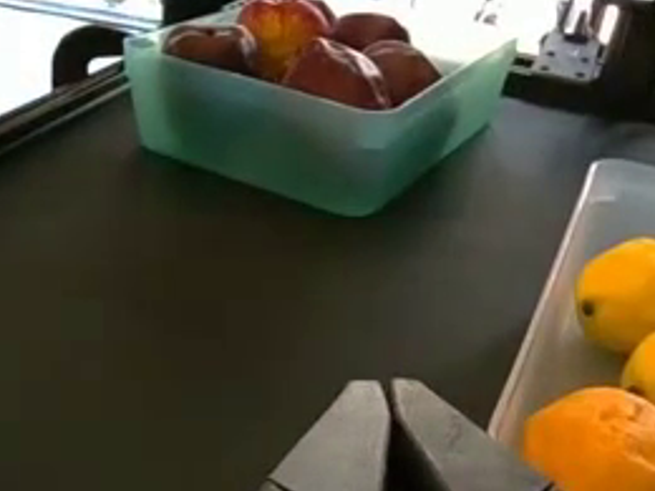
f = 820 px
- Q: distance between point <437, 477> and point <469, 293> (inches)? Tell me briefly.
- The distance from point <437, 477> to point <469, 293> is 12.9 inches.
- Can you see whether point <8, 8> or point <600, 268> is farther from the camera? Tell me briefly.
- Of point <8, 8> and point <600, 268>, the one sitting further away is point <8, 8>.
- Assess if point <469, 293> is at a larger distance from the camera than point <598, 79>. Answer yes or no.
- no
